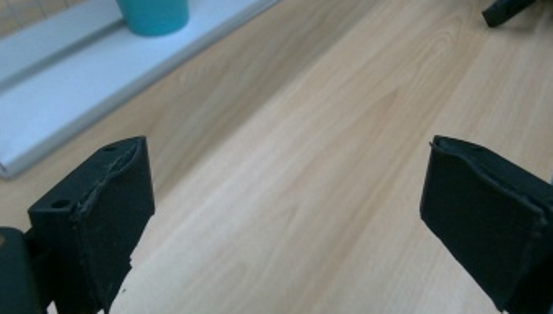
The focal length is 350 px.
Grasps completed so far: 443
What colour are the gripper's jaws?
Black.
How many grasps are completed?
So far, 443 grasps have been completed.
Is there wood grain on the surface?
Yes, there is.
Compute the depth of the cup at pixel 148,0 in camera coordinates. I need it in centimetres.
30.2 cm.
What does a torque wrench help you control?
It helps you control how tightly a bolt or nut is turned.
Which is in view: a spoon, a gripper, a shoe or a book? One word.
Gripper
